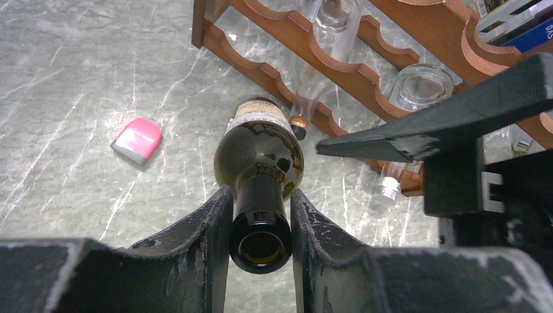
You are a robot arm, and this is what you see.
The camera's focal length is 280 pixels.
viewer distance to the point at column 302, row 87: 41.4 centimetres
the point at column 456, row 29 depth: 21.9 centimetres
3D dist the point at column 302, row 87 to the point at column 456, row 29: 22.0 centimetres
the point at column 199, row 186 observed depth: 37.8 centimetres
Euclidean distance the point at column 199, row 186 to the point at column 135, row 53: 20.5 centimetres
